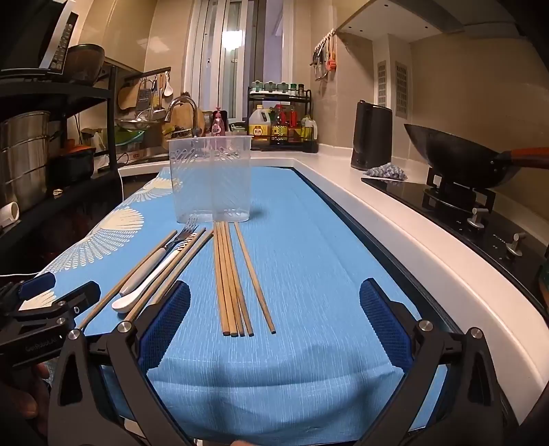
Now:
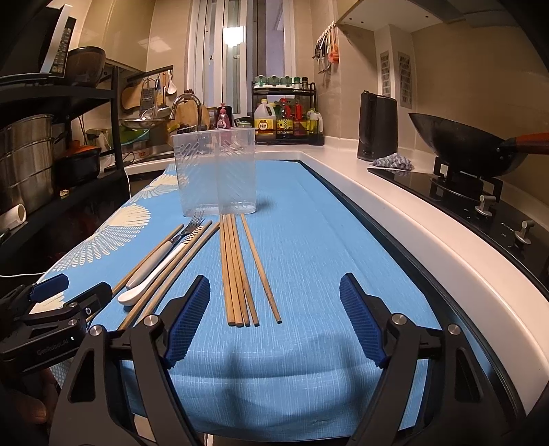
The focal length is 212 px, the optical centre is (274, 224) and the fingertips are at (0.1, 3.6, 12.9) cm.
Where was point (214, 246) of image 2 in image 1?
[208, 254]
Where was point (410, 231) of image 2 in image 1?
[402, 243]
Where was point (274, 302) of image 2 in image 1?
[268, 312]
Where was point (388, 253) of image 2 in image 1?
[381, 265]
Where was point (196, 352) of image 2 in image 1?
[191, 361]
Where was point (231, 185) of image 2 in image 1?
[225, 192]
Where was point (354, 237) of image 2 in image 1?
[347, 248]
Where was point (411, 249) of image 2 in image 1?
[403, 261]
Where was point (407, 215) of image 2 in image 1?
[398, 226]
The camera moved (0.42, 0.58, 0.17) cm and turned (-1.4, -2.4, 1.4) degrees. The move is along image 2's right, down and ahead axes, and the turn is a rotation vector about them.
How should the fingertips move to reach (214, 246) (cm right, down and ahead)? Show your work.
Same point in image 1: (208, 254)
Lens distortion: small
Without the rotation = (208, 254) rotated by (1.4, 2.4, -1.4) degrees = (218, 250)
Parallax in x = 218 - 214 = 4 px, too small to triangulate
Depth ≈ 28.3 cm
Right of the camera ≈ -8.2 cm
Down from the camera ≈ 2.9 cm
Offset = (right, down, depth) - fingertips = (-8.2, 2.9, 28.3) - (0.1, 3.6, 12.9) = (-8.3, -0.7, 15.4) cm
Would the fingertips close on that exact spot? no
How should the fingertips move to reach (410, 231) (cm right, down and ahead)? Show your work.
Same point in image 1: (402, 243)
Lens distortion: too large to triangulate
Depth ≈ 22.1 cm
Right of the camera ≈ 16.7 cm
Down from the camera ≈ 0.8 cm
Offset = (right, down, depth) - fingertips = (16.7, 0.8, 22.1) - (0.1, 3.6, 12.9) = (16.6, -2.8, 9.2) cm
Would the fingertips close on that exact spot? no
